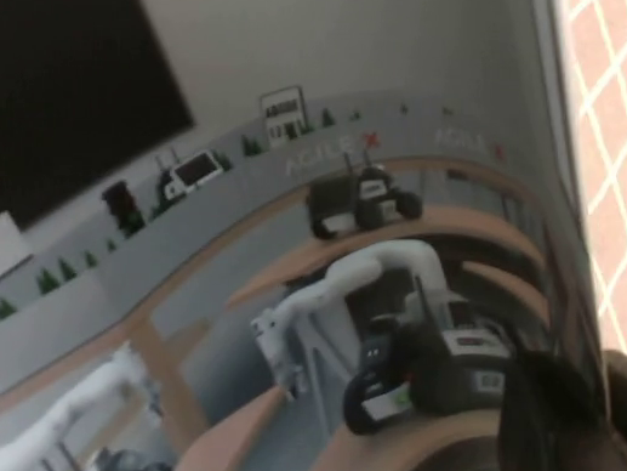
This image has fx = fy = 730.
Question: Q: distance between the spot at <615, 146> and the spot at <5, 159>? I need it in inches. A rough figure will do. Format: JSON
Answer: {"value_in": 13}

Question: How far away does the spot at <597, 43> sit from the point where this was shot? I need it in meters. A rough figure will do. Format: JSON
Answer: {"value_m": 0.42}

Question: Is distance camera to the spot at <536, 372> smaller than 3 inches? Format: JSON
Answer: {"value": false}

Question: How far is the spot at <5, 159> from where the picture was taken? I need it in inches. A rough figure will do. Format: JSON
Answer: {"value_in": 8}

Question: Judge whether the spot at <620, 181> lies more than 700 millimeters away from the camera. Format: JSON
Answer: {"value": false}

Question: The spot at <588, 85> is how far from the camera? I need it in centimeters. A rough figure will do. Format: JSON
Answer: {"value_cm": 40}

